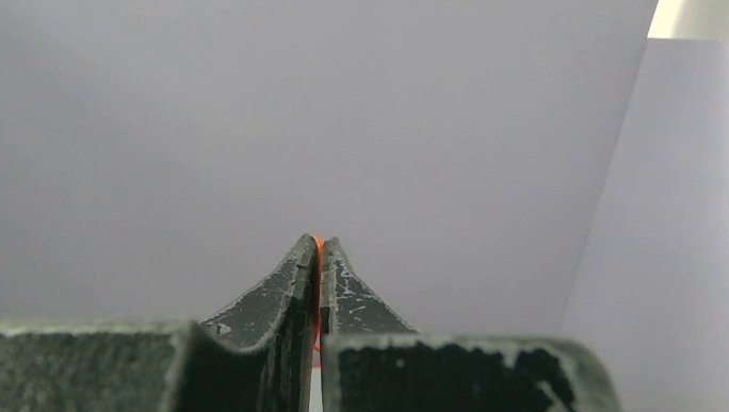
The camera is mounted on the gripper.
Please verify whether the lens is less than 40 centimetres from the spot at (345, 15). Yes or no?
no
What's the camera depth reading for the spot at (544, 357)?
3.4 centimetres
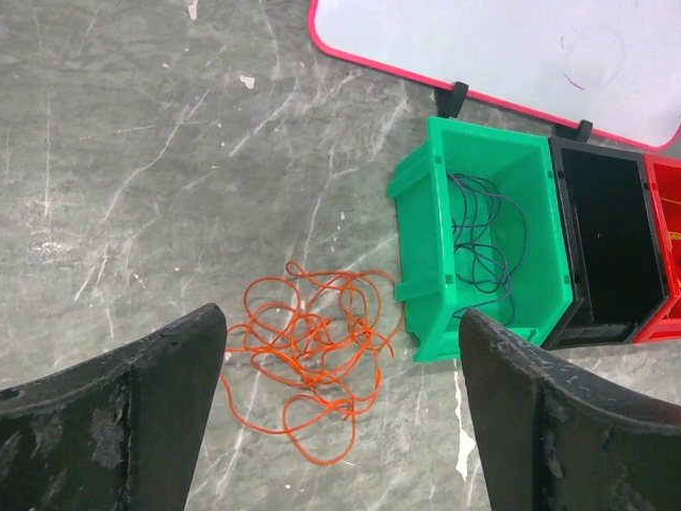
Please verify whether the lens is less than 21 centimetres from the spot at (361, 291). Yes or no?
no
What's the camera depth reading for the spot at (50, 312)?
29.9 centimetres
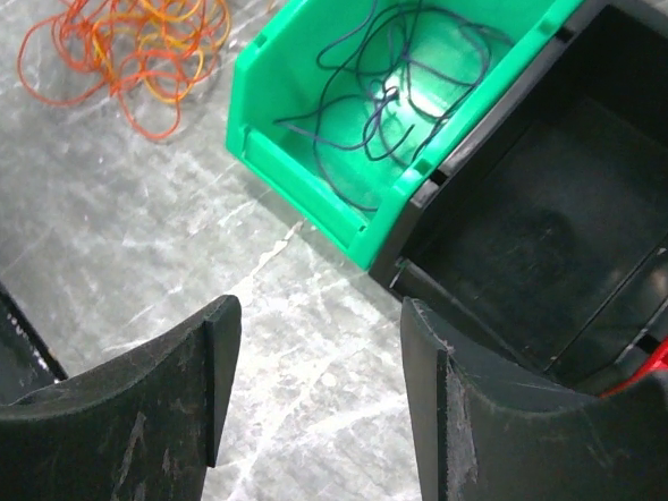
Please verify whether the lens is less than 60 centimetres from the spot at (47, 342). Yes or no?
yes
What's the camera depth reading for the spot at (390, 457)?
28.8 centimetres
